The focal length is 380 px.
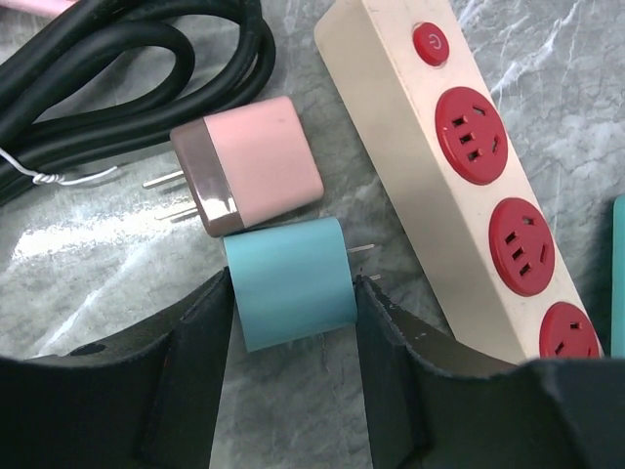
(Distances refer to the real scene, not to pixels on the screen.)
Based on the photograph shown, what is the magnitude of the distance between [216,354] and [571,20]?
221 millimetres

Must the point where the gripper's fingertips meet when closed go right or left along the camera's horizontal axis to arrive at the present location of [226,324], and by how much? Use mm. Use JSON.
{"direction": "left", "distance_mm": 21}

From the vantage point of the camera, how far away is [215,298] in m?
0.12

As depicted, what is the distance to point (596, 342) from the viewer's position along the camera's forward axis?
5.88 inches

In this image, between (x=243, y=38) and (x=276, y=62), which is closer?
(x=243, y=38)

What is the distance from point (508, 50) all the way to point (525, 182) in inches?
2.91

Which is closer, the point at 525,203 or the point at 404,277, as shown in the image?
the point at 525,203

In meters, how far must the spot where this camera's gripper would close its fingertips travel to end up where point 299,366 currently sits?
0.04

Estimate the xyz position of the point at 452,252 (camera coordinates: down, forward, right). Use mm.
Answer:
(6, 138, 51)

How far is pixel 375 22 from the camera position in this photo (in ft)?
0.41

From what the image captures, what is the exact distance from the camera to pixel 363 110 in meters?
0.14

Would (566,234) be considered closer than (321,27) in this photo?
No

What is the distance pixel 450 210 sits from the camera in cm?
13.2

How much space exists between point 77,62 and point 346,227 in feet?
0.36

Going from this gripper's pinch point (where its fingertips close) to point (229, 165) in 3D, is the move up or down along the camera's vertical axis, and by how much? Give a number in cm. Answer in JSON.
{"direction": "up", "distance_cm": 4.2}

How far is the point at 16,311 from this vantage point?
144 millimetres

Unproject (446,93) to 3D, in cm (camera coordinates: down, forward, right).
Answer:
(-5.0, 13.3, 4.7)

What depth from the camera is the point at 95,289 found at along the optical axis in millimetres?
148

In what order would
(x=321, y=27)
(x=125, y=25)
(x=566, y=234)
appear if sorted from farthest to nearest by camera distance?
(x=566, y=234), (x=321, y=27), (x=125, y=25)

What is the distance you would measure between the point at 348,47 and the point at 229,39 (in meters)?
0.05

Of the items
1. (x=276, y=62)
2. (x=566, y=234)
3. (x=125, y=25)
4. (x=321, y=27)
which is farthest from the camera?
(x=566, y=234)

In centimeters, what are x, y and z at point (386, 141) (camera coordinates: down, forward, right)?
(-3.5, 14.0, 2.7)

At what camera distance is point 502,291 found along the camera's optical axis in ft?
0.43

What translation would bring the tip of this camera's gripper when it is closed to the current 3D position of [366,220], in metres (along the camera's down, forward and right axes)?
(-0.025, 0.017, 0.030)

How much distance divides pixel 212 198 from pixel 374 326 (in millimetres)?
69

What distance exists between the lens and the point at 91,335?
0.486 feet

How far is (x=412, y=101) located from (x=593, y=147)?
121 mm
